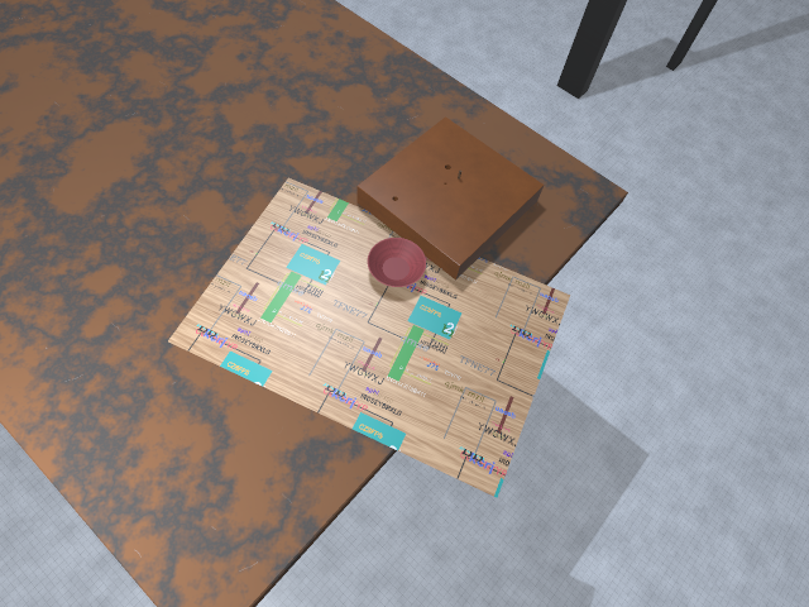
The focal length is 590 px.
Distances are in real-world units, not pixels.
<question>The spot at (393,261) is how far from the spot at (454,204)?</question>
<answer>127 mm</answer>
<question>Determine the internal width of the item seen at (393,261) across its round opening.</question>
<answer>82 mm</answer>
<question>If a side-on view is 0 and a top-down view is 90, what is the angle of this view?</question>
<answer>61 deg</answer>
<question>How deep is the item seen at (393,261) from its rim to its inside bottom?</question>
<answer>18 mm</answer>
